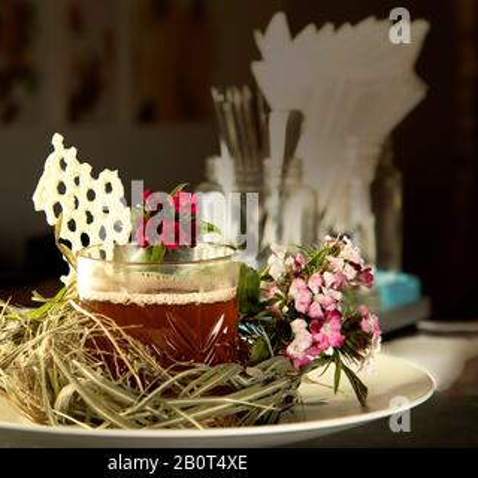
**Question:** Distance of the cocktail foam layer from the lens in mm? Digits only.
**Answer:** 982

**Question:** Let me know whether the plate rim located at (156,430) is farther from the camera than 2000 mm. Write 1 for yes and 0 for no.
**Answer:** 0

**Question:** Does pixel (185,368) appear closer to the camera than pixel (265,82) in this picture? Write 1 for yes and 0 for no.
**Answer:** 1

**Question:** Find the distance between pixel (188,401) and the camera. Give it in mm. Digits only.
**Answer:** 947

**Question:** How far does the glass rim located at (163,262) sit from the plate rim located at (156,430) in mm? Digits only.
**Answer:** 132

